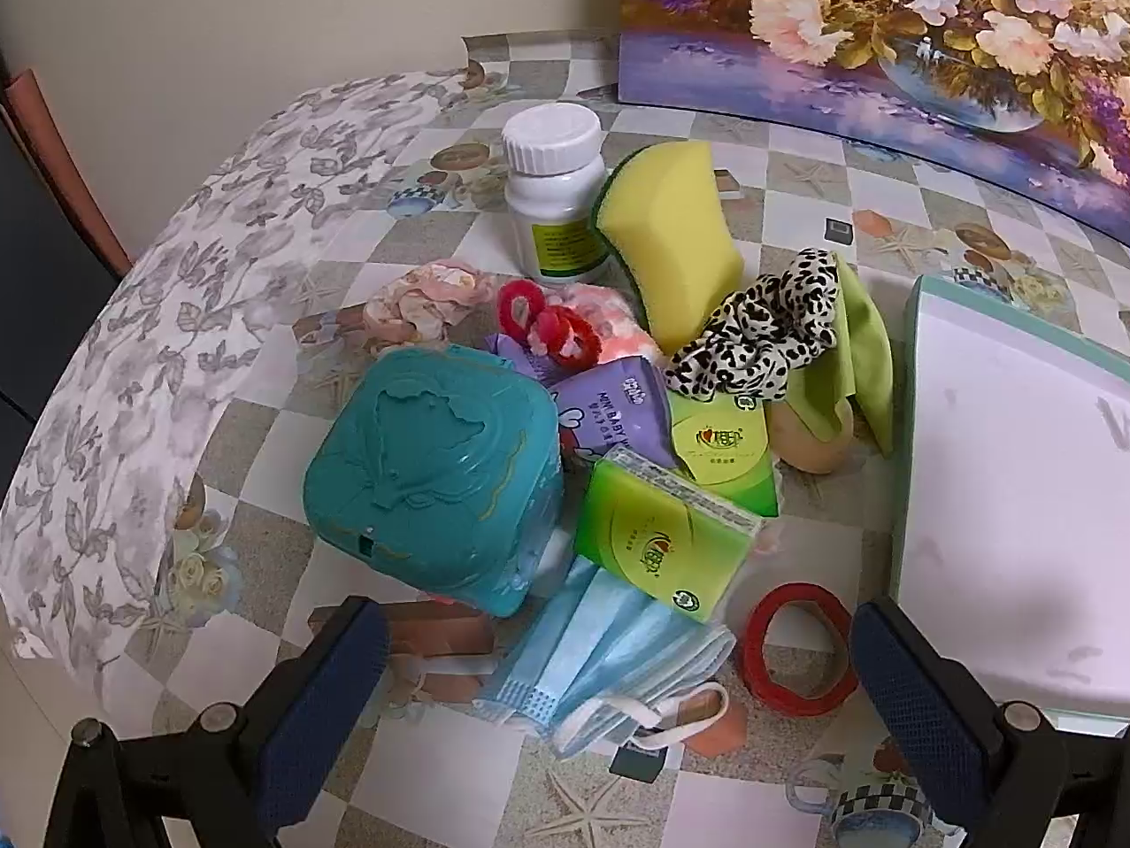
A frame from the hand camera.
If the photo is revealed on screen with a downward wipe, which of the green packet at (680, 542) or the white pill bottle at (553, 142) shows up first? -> the white pill bottle
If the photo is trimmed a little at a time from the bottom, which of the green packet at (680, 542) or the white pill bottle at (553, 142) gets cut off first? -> the green packet
